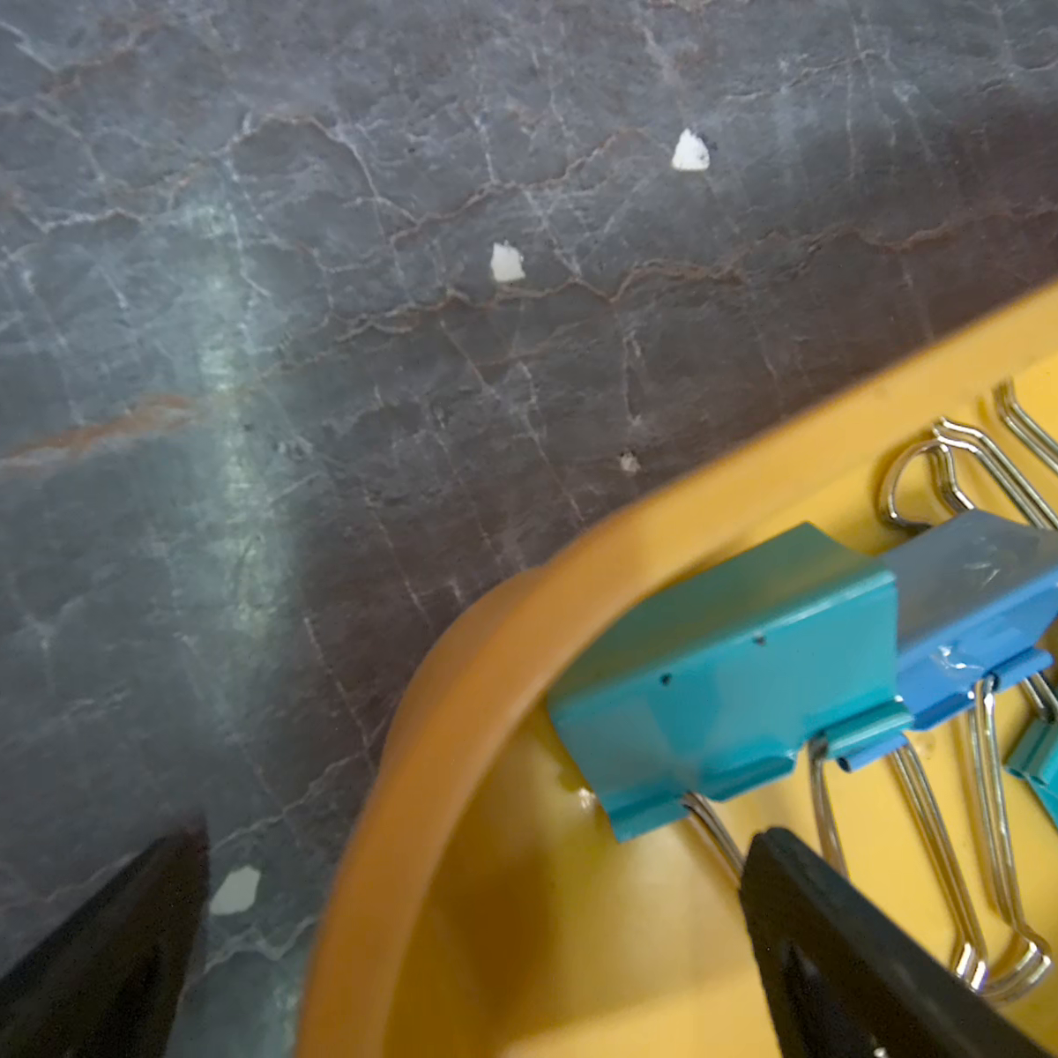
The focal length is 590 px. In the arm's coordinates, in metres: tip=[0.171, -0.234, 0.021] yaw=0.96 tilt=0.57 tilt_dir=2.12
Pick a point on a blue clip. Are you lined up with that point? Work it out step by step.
Blue clip: at (746, 663)
Spot straight below the gripper: (462, 835)
Offset right in the image: about 0.039 m
Offset up in the image: about 0.030 m
Image right, in the arm's axes = (cos(yaw), sin(yaw)) = (cos(0.96), sin(0.96)) = (0.574, 0.819)
Image up, in the arm's axes = (-sin(yaw), cos(yaw)) = (-0.819, 0.574)
Move = offset right * image right + offset up * image up = 0.039 * (0.574, 0.819) + 0.030 * (-0.819, 0.574) = (-0.002, 0.049) m
New position = tip + move = (0.171, -0.234) + (-0.002, 0.049) = (0.169, -0.185) m
Length of the move = sqrt((-0.002)^2 + 0.049^2) = 0.049 m
Lined up (within 0.02 m)? 0.049 >= 0.02, so no
